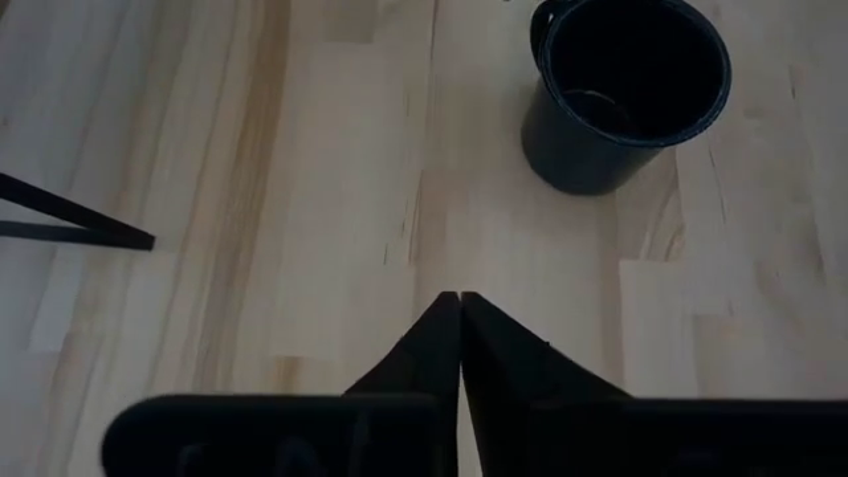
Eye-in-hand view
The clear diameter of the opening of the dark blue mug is 8.8 centimeters.
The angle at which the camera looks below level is 74°.
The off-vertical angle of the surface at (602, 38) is 1°.
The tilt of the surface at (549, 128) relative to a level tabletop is 85°.
